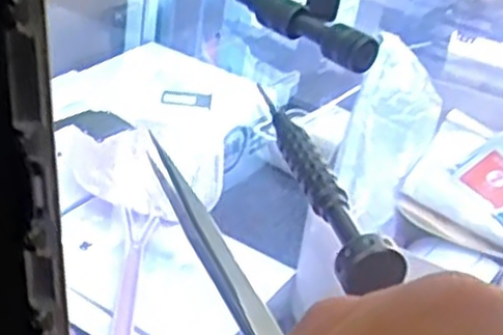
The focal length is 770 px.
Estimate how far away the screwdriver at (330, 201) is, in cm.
25.5
